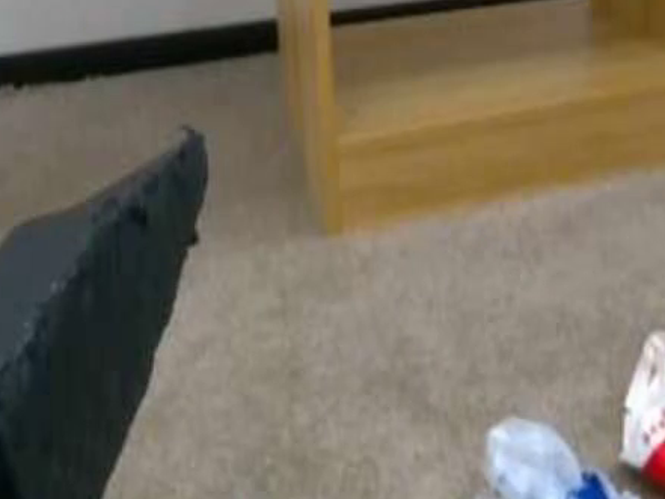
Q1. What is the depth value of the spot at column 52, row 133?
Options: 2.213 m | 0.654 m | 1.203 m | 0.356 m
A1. 1.203 m

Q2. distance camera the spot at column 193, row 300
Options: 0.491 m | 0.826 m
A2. 0.826 m

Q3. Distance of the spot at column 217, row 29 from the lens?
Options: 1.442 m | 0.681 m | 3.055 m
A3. 1.442 m

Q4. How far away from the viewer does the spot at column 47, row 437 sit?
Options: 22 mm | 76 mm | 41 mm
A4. 76 mm

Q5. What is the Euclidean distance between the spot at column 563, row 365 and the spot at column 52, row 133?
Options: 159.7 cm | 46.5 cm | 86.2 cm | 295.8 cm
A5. 86.2 cm

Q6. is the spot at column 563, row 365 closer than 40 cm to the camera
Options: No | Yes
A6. No

